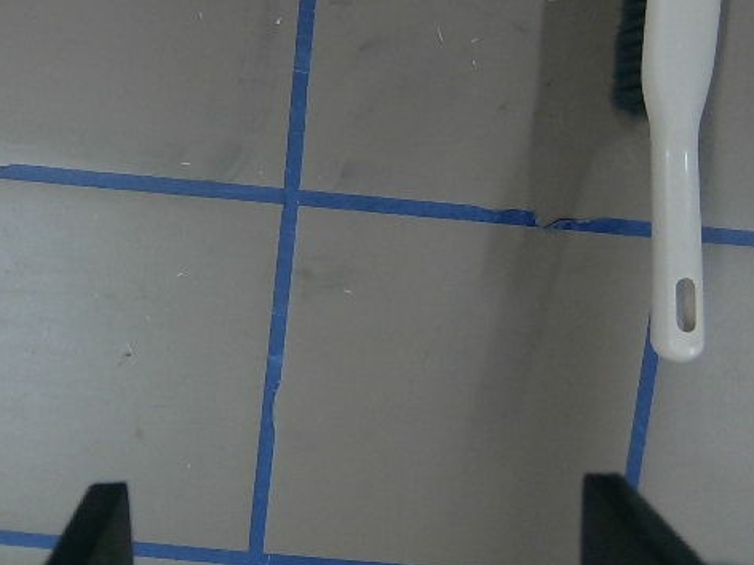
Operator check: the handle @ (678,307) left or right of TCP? Right.
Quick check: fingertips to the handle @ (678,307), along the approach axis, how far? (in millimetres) 220 millimeters.
